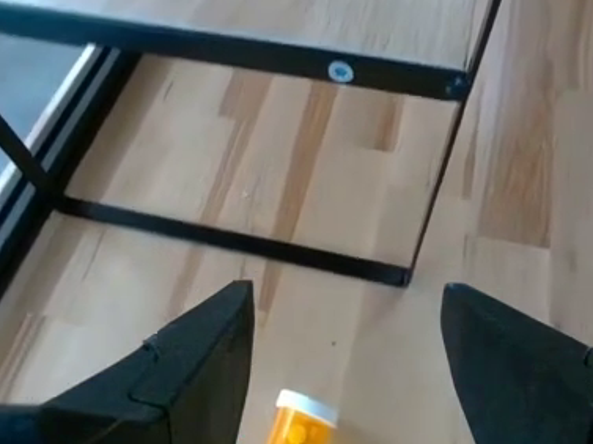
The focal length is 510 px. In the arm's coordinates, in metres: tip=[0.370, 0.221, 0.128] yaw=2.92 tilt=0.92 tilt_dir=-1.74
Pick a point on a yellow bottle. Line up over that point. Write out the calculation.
Yellow bottle: pixel (305, 419)
Going straight down, the gripper lands at: (358, 426)
Gap right in the picture ≈ -0.022 m
Gap up in the picture ≈ 0.000 m
Picture right, in the arm's axes = (cos(yaw), sin(yaw)) = (cos(2.92), sin(2.92)) = (-0.976, 0.220)
Picture up, in the arm's axes = (-sin(yaw), cos(yaw)) = (-0.220, -0.976)
Move = gap right · picture right + gap up · picture up = -0.022 · (-0.976, 0.220) + 0.000 · (-0.220, -0.976) = (0.021, -0.005) m
Goal = tip + move = (0.370, 0.221) + (0.021, -0.005) = (0.391, 0.216) m
Length of the move = √(0.021² + (-0.005)²) = 0.022 m
Already lined up (within 0.02 m)? 0.022 ≥ 0.02, so no
